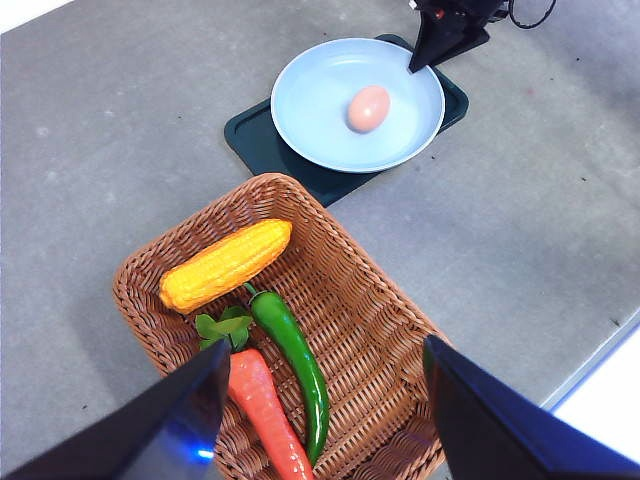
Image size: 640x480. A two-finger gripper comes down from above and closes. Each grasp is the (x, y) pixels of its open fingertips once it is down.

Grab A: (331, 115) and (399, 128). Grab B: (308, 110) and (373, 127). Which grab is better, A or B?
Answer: A

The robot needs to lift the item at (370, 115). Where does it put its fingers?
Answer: [[344, 106], [393, 123]]

